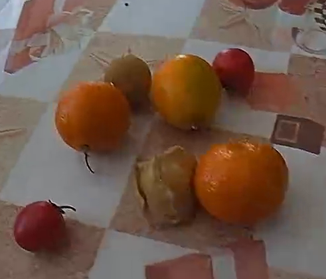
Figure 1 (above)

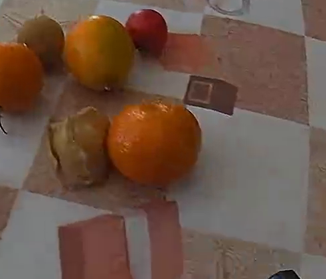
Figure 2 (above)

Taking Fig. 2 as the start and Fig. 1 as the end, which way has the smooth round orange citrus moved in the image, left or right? right
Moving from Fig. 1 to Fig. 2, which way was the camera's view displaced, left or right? right
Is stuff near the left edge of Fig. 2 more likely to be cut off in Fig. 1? no
